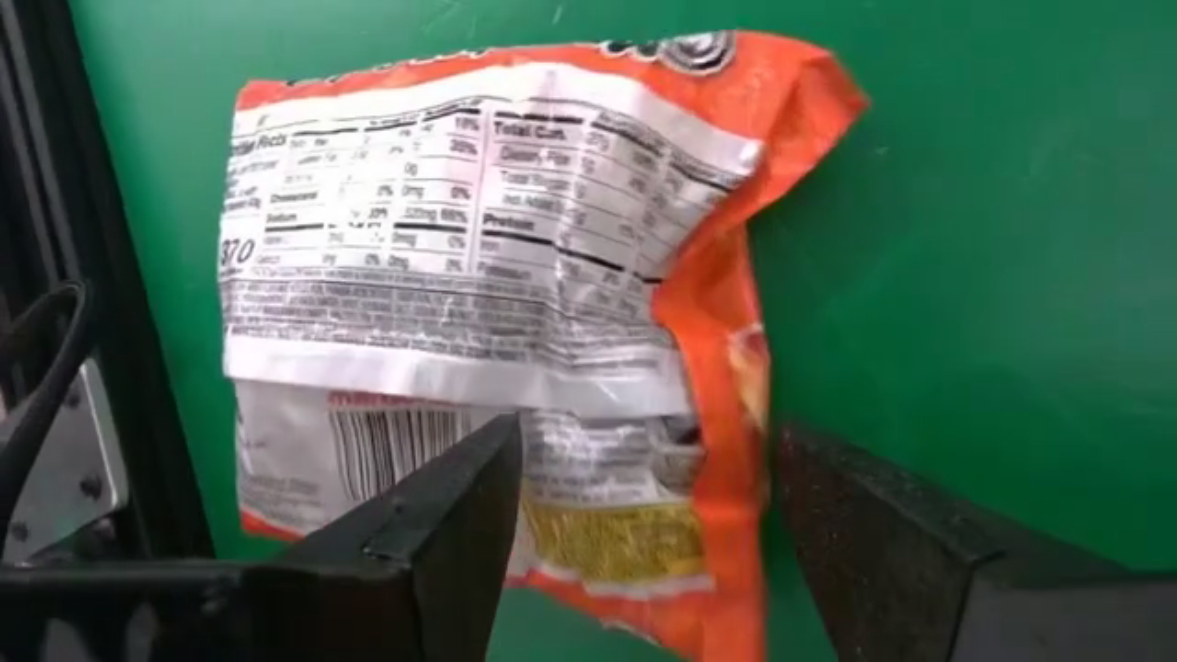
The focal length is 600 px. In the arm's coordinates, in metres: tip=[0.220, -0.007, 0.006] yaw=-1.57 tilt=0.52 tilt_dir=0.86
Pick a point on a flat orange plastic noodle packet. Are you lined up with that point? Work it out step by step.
Flat orange plastic noodle packet: pixel (536, 296)
Going straight down, the gripper lands at: (648, 440)
Gap right in the picture ≈ -0.016 m
Gap up in the picture ≈ 0.026 m
Picture right, in the arm's axes = (cos(yaw), sin(yaw)) = (cos(-1.57), sin(-1.57)) = (0.001, -1.000)
Picture up, in the arm's axes = (-sin(yaw), cos(yaw)) = (1.000, 0.001)
Move = gap right × picture right + gap up × picture up = -0.016 × (0.001, -1.000) + 0.026 × (1.000, 0.001) = (0.026, 0.016) m
Goal = tip + move = (0.220, -0.007) + (0.026, 0.016) = (0.246, 0.009) m
Distance to move = √(0.026² + 0.016²) = 0.031 m
Lined up (within 0.02 m)? 0.031 ≥ 0.02, so no
